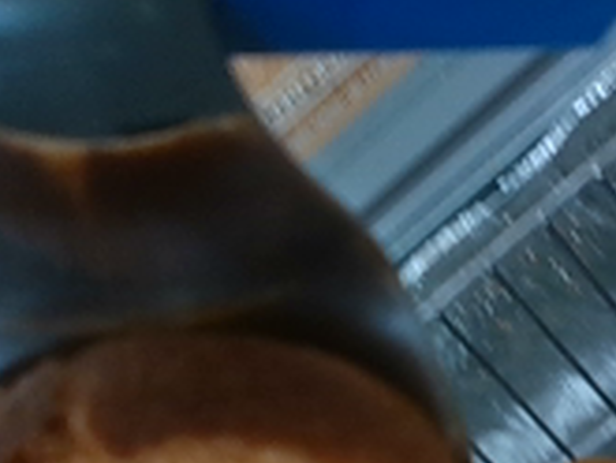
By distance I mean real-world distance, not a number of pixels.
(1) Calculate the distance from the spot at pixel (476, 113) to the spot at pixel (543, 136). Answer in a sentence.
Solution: The distance of the spot at pixel (476, 113) from the spot at pixel (543, 136) is about 0.021 m.
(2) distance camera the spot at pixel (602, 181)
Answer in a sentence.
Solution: From where the picture was taken, the spot at pixel (602, 181) is about 0.349 m away.
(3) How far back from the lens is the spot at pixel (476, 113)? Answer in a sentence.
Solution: In camera coordinates, the spot at pixel (476, 113) has a depth of 0.338 m.
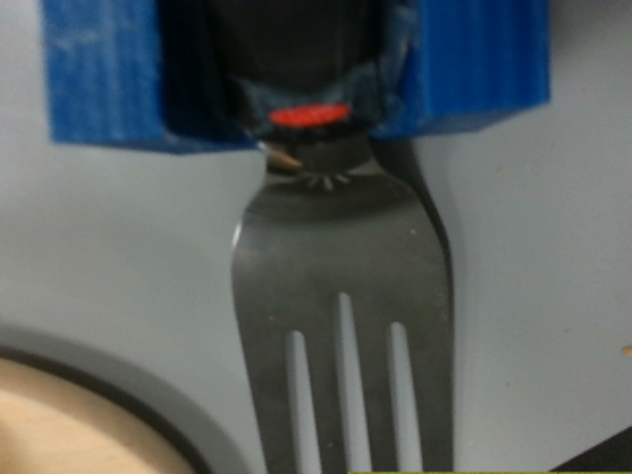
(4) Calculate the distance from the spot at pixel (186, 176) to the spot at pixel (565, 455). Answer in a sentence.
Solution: The distance of the spot at pixel (186, 176) from the spot at pixel (565, 455) is about 0.104 m.
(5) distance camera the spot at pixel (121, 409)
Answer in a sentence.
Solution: From where the picture was taken, the spot at pixel (121, 409) is about 0.124 m away.
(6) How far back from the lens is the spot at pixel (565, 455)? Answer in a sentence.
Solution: In camera coordinates, the spot at pixel (565, 455) has a depth of 0.138 m.
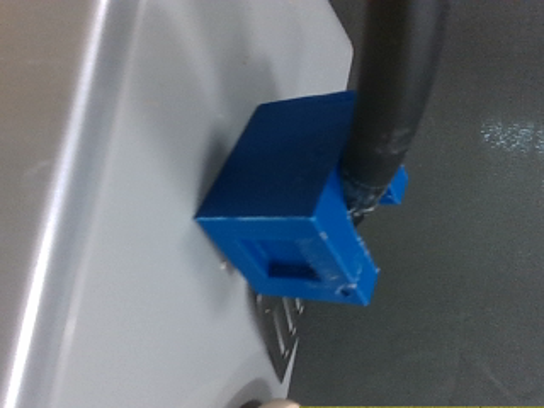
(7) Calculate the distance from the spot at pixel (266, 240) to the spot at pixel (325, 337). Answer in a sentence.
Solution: The distance of the spot at pixel (266, 240) from the spot at pixel (325, 337) is about 0.283 m.
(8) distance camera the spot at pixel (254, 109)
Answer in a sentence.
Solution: From where the picture was taken, the spot at pixel (254, 109) is about 0.173 m away.
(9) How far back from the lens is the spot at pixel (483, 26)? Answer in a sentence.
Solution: In camera coordinates, the spot at pixel (483, 26) has a depth of 0.419 m.
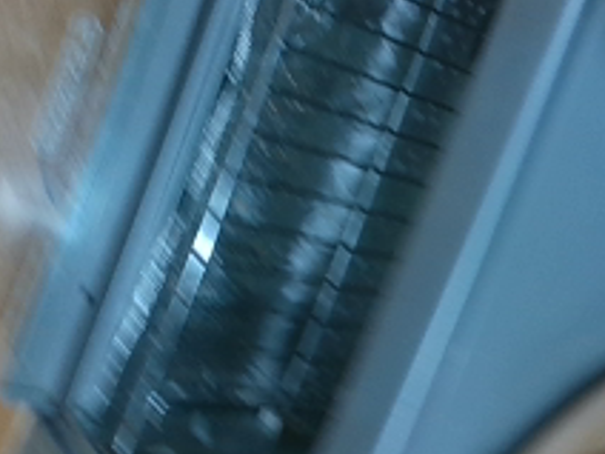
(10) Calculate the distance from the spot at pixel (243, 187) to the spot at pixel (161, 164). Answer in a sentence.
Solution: The distance of the spot at pixel (243, 187) from the spot at pixel (161, 164) is about 0.049 m.
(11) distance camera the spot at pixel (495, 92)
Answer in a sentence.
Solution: From where the picture was taken, the spot at pixel (495, 92) is about 0.260 m away.
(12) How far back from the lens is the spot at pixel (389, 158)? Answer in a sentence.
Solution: In camera coordinates, the spot at pixel (389, 158) has a depth of 0.453 m.
